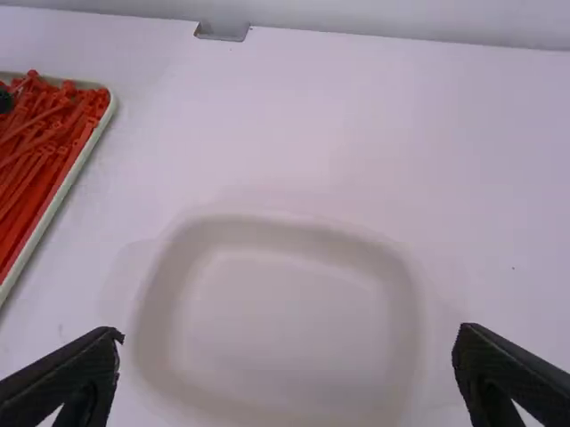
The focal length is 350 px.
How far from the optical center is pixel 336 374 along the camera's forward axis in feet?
0.780

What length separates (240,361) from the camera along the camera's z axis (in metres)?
0.246

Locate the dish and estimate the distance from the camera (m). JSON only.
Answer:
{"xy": [286, 311], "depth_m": 0.261}

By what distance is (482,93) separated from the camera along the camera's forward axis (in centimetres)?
35.4

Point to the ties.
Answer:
(36, 124)

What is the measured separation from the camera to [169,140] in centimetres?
34.8

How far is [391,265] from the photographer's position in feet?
0.804

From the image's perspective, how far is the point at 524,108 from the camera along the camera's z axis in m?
0.341

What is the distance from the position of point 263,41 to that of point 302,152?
0.173m

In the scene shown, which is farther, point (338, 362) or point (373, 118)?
point (373, 118)

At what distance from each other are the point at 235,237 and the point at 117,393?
138 millimetres

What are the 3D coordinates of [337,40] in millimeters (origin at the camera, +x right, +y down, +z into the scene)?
(59, -206, 404)

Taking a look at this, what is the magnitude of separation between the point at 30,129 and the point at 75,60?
0.126m

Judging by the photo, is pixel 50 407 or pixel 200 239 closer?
pixel 50 407

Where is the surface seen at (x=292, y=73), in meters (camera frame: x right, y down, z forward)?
(0.007, -0.159, 0.383)

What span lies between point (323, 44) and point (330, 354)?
1.106 feet

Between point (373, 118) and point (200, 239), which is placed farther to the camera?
point (373, 118)

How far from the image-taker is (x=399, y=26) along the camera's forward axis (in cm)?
40.7

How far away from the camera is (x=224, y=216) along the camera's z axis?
26.1 centimetres
